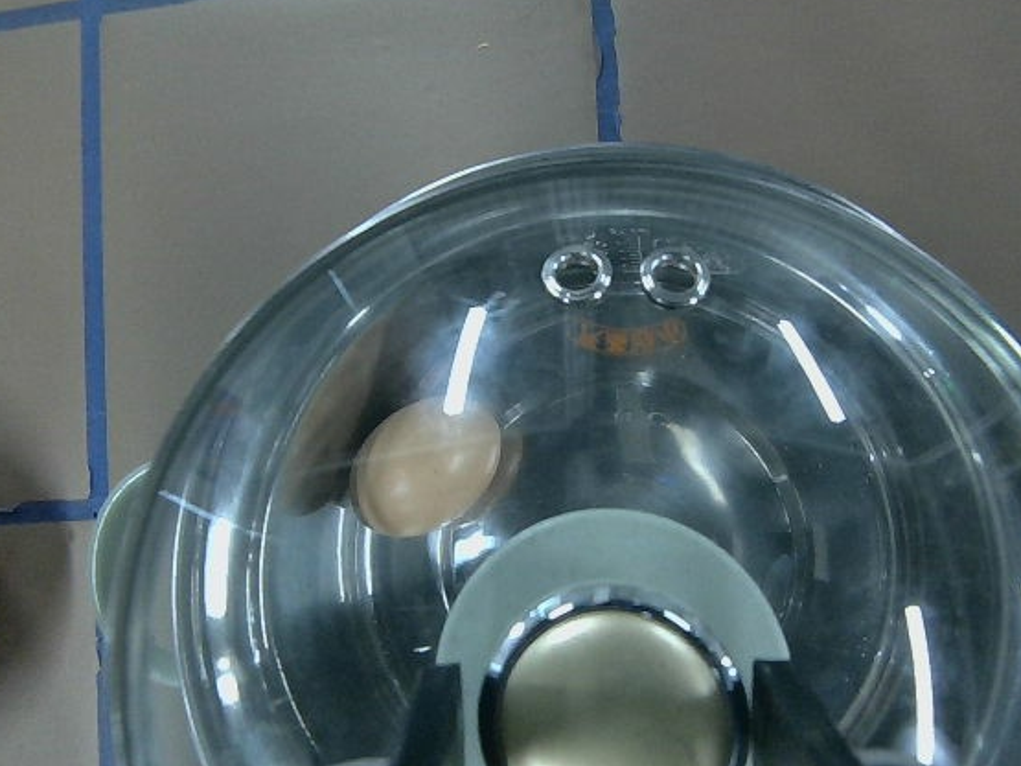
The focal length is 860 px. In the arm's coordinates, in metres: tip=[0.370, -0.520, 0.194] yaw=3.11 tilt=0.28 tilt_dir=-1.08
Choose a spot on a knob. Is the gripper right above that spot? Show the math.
Knob: pixel (611, 728)
Where the gripper would land: (603, 707)
Error right in the image ≈ 0.003 m
Error up in the image ≈ 0.001 m
Image right, in the arm's axes = (cos(yaw), sin(yaw)) = (cos(3.11), sin(3.11)) = (-1.000, 0.032)
Image up, in the arm's axes = (-sin(yaw), cos(yaw)) = (-0.032, -1.000)
Move = error right * image right + error up * image up = 0.003 * (-1.000, 0.032) + 0.001 * (-0.032, -1.000) = (-0.003, -0.001) m
New position = tip + move = (0.370, -0.520) + (-0.003, -0.001) = (0.367, -0.521) m
Length of the move = sqrt((-0.003)^2 + (-0.001)^2) = 0.003 m
Lined up (within 0.02 m)? 0.003 < 0.02, so yes
